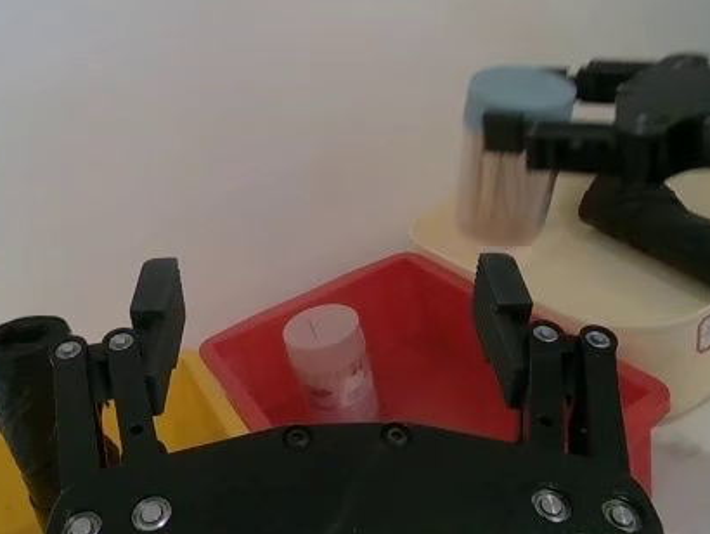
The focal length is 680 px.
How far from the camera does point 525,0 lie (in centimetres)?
63.4

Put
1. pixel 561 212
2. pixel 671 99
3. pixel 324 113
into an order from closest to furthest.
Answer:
1. pixel 671 99
2. pixel 324 113
3. pixel 561 212

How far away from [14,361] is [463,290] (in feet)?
0.943

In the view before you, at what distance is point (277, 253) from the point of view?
58.4 centimetres

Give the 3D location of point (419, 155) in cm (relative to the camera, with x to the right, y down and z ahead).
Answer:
(6.0, -10.5, 63.9)

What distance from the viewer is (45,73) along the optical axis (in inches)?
17.47

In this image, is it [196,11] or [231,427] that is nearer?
[231,427]

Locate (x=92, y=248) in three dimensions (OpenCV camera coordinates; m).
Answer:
(-0.196, -0.014, 0.498)

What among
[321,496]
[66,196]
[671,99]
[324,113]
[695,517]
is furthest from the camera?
[324,113]

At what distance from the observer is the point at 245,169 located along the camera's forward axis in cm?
54.7

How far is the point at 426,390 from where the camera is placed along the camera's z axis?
499 mm

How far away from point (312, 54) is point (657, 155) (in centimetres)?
35.1

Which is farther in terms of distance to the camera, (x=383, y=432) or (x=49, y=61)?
(x=49, y=61)

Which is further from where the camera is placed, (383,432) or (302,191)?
(302,191)

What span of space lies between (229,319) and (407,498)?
480mm

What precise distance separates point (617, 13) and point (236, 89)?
42.4 centimetres

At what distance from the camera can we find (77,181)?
0.477 metres

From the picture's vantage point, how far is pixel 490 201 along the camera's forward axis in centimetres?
31.2

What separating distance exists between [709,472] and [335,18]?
16.31 inches

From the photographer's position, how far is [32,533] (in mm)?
422

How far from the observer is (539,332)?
6.07 inches

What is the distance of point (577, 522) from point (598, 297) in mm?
543

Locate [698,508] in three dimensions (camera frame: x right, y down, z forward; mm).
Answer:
(190, 134, 400)
